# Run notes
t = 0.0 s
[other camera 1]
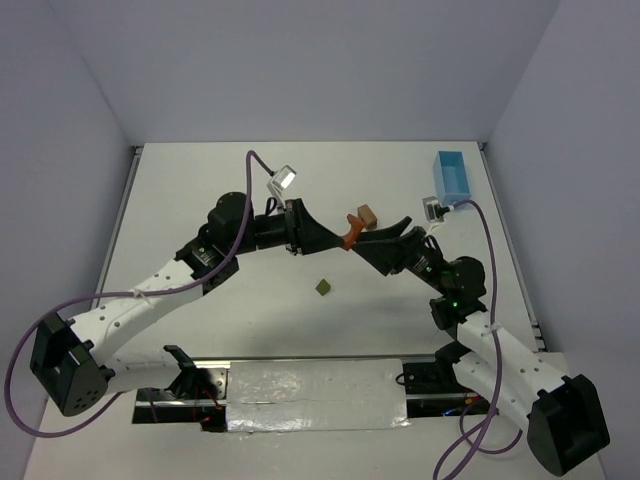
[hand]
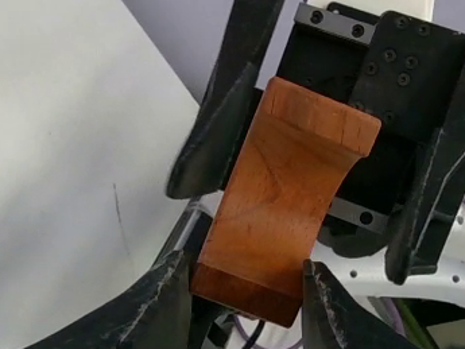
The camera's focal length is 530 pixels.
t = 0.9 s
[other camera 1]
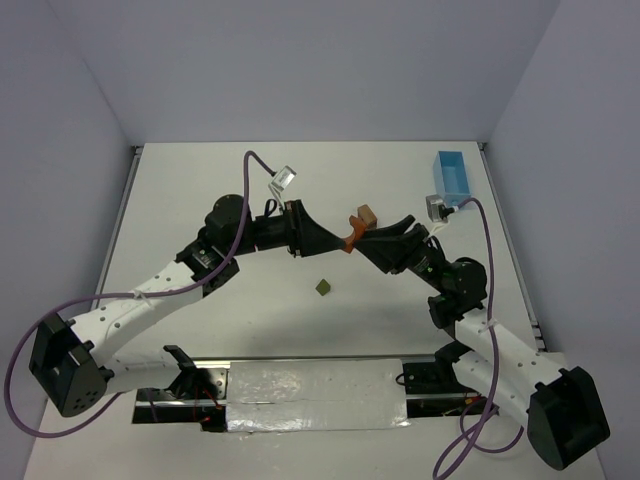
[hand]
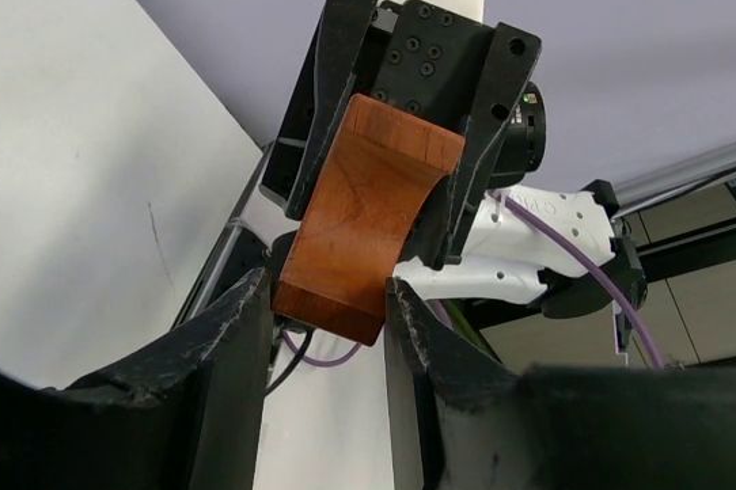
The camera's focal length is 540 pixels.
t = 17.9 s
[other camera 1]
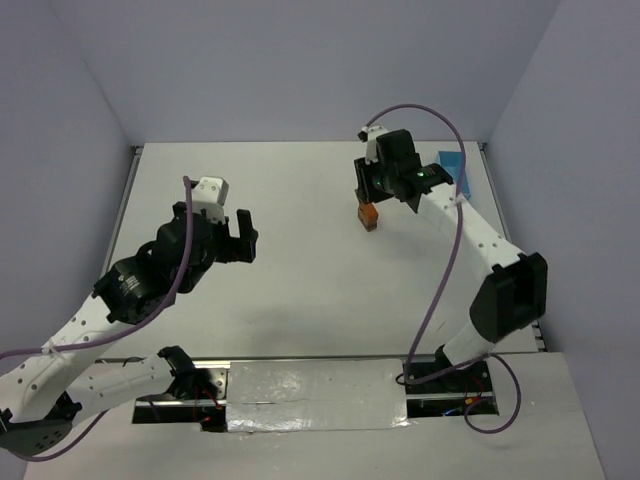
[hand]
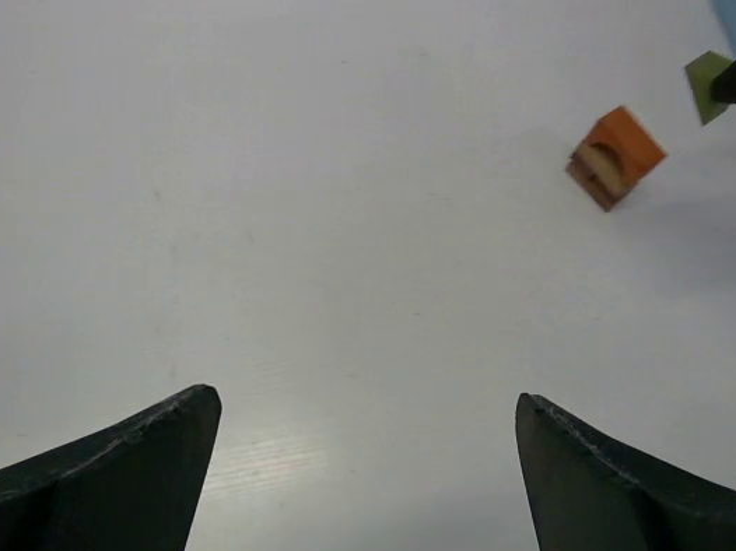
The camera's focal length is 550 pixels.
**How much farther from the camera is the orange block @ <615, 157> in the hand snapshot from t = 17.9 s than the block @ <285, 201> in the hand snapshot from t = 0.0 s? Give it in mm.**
323 mm.

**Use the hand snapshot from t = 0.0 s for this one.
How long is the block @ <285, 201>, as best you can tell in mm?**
62 mm.

